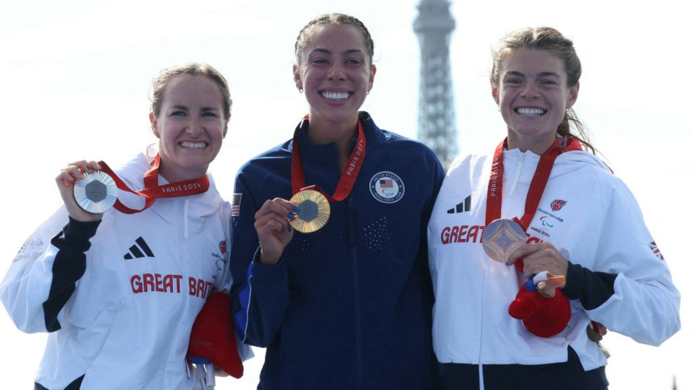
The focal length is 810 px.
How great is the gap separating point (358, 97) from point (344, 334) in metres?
1.20

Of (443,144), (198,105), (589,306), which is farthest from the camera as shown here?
(443,144)

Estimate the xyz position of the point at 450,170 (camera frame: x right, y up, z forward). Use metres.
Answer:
(0.55, 0.13, 4.33)

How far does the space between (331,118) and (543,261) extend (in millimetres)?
1309

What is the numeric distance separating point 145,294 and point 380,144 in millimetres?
1432

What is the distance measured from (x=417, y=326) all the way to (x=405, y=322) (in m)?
0.07

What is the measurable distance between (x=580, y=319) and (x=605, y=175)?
684 millimetres

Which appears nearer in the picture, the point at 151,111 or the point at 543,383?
the point at 543,383

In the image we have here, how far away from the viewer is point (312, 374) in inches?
157

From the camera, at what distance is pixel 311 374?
3977 mm

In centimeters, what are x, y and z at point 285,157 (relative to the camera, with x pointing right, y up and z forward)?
(-32, 20, 426)

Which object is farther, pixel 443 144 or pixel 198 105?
pixel 443 144

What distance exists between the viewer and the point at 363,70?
4168mm

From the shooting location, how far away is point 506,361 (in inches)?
146

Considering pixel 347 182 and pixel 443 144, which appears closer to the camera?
pixel 347 182

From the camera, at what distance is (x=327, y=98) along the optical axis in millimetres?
4113

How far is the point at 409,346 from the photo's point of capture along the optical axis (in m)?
3.99

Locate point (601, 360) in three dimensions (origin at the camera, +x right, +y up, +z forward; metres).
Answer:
(1.19, -0.78, 3.81)

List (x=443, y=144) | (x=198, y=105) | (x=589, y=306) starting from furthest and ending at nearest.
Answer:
(x=443, y=144) > (x=198, y=105) > (x=589, y=306)

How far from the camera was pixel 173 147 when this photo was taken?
420cm

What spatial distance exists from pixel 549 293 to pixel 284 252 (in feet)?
4.42

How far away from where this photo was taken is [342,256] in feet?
13.3

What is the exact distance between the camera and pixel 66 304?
13.1 ft
